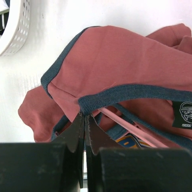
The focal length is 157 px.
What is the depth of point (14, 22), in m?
0.170
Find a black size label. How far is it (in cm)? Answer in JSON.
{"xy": [191, 115], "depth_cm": 16.8}
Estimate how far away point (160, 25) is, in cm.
23.4
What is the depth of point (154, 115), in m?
0.185
